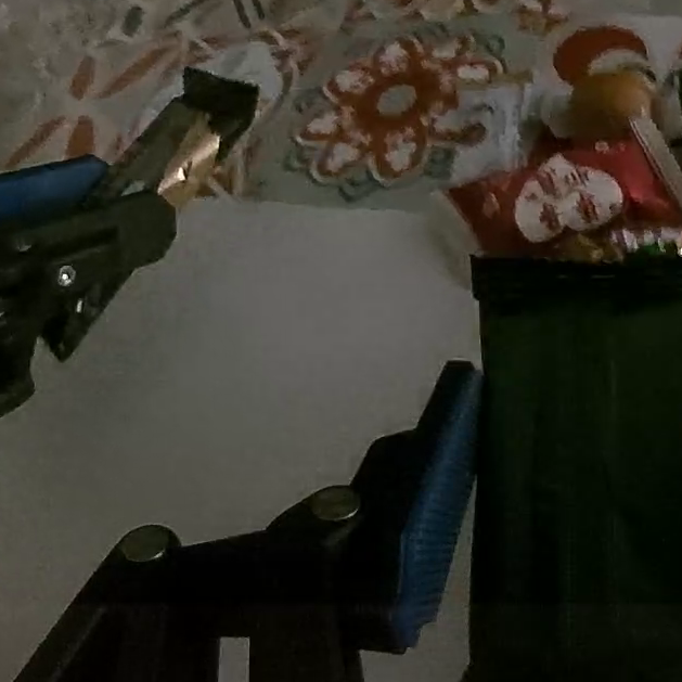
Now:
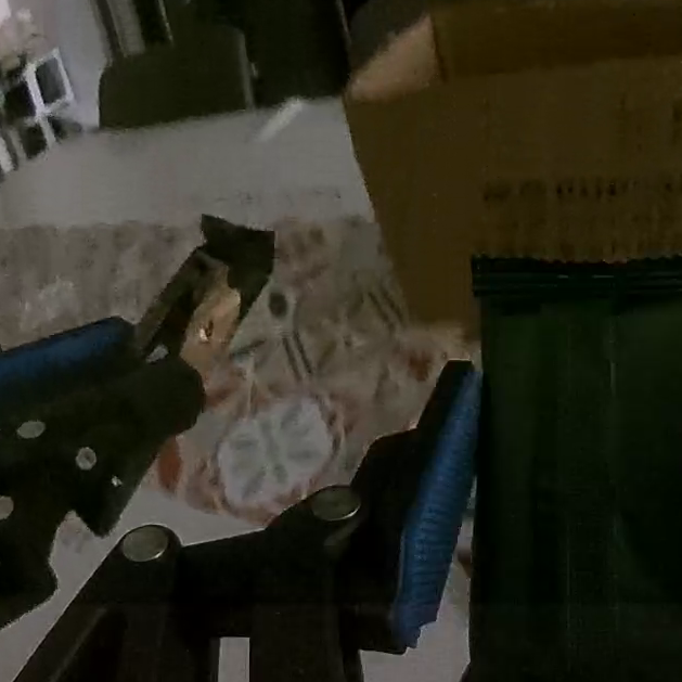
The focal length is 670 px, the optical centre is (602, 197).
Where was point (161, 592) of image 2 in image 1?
on the gripper
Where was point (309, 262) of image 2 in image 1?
out of view
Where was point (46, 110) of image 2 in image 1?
out of view
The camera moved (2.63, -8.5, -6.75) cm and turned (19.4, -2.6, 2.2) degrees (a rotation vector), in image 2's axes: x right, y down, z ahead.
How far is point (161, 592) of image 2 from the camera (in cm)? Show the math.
Match in image 1: it moves with the camera, so can't triangulate
Depth ≈ 5.4 cm
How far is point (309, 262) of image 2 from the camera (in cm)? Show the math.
Match in image 1: out of view, so can't triangulate
Depth ≈ 47.0 cm
